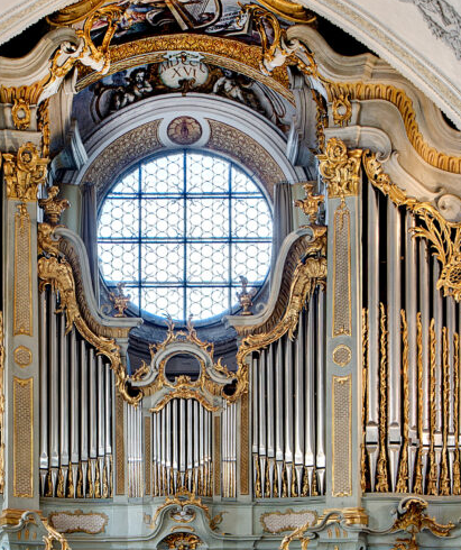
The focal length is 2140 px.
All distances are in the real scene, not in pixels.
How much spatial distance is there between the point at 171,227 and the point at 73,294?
1.68 metres

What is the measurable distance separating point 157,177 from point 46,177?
60.7 inches

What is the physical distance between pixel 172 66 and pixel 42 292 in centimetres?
270

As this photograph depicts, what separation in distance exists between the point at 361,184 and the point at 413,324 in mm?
1408

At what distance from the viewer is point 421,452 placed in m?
19.3

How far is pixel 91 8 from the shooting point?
1986cm

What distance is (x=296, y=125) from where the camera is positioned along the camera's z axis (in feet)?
68.1

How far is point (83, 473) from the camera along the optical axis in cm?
1952

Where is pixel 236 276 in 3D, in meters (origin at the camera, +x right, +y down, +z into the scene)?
(0.06, 0.02, 21.18)

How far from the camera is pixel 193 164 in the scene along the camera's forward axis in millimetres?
21474

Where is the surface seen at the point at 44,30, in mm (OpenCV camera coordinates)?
(-1744, -2283, 20067)

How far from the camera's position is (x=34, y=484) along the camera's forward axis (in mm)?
19225

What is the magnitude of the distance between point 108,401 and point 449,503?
128 inches

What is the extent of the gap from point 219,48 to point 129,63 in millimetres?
871

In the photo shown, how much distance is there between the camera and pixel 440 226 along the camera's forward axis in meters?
19.9

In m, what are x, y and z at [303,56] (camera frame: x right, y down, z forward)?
(0.67, -2.02, 19.89)

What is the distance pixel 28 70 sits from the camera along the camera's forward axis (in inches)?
780

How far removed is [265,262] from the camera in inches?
835
